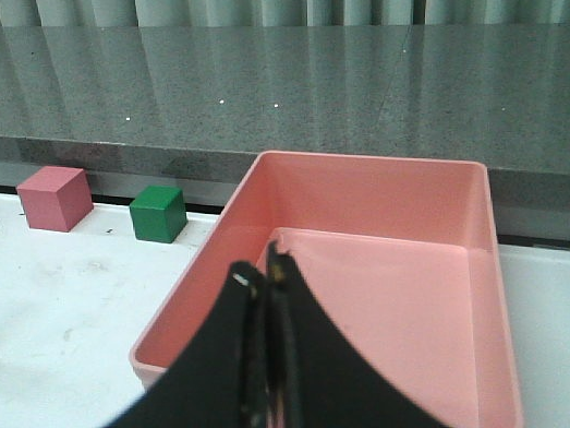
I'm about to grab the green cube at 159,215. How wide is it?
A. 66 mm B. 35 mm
A
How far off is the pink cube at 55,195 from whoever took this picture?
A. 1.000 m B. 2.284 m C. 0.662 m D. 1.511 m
C
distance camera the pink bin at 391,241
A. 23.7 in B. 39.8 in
A
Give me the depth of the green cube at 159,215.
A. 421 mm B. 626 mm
B
